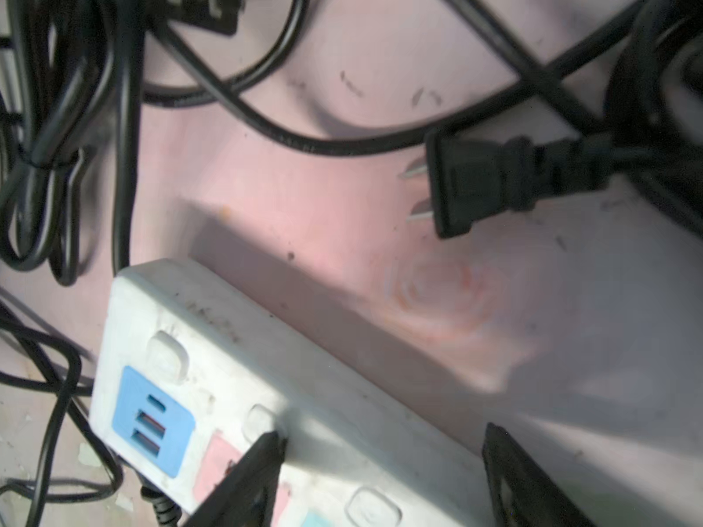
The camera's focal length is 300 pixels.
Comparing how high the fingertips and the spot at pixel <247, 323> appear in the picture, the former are lower.
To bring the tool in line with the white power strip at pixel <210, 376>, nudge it left.
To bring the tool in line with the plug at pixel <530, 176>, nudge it right.
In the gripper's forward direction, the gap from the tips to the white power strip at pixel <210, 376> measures 0.8 cm.
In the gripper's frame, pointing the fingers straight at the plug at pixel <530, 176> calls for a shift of 3.8 cm right and 7.5 cm up.
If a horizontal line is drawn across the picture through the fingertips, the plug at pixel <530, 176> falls above it.
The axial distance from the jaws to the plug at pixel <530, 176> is 1.3 cm.
